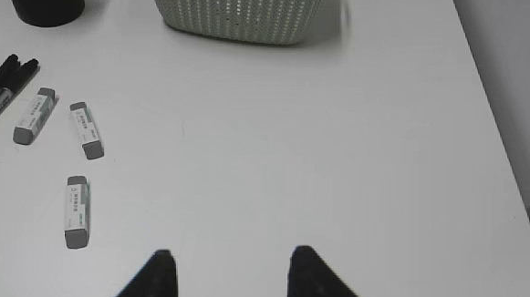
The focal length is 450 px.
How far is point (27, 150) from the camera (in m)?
0.393
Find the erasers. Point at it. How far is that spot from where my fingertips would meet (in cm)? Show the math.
Where the fingertips would meet: at (235, 284), depth ≈ 12.1 cm
Erasers: at (77, 210), depth ≈ 35.4 cm
Forward = object depth - fingertip depth = 35.4 - 12.1 = 23.3 cm
Right of the fingertips ≈ -12.6 cm
Down from the fingertips ≈ -1.0 cm
Straight-line distance = √(forward² + right² + down²) = √(23.3² + (-12.6)² + (-1.0)²) = 26.5 cm
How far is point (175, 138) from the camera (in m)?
0.412
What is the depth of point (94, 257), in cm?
34.3
